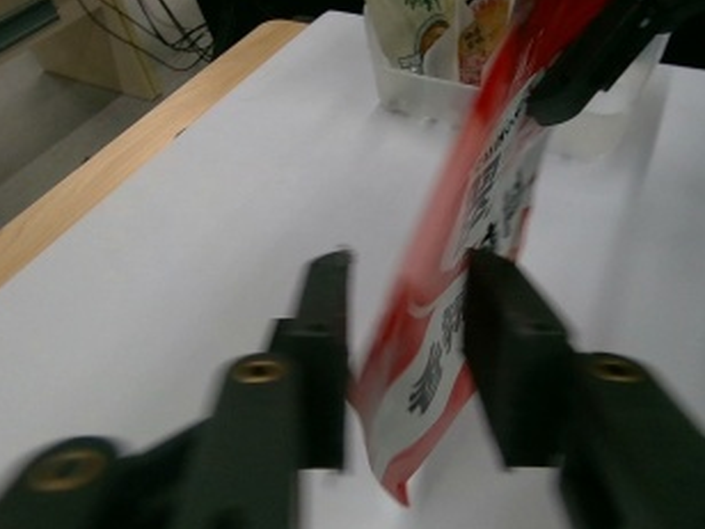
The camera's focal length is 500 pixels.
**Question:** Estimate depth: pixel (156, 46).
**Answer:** 166.6 cm

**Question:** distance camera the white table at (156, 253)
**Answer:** 38.6 cm

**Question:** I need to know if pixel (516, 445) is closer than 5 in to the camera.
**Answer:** yes

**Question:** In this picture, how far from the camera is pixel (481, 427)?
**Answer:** 27.6 cm

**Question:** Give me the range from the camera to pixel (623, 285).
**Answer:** 32.5 cm

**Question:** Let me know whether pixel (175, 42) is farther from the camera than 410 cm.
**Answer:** no

